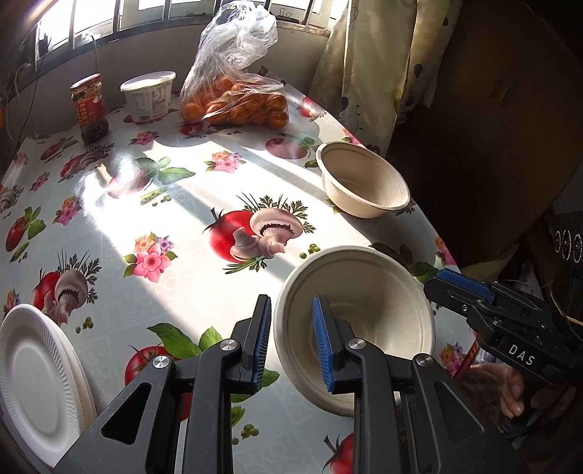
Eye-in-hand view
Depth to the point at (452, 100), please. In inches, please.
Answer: 22.6 in.
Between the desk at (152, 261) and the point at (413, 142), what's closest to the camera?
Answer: The desk at (152, 261).
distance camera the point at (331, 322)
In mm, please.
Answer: 93 mm.
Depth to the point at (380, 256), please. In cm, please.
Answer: 17.9 cm.
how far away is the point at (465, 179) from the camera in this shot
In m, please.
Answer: 0.654 m.
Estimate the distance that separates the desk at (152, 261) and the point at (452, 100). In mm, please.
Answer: 1053 mm.
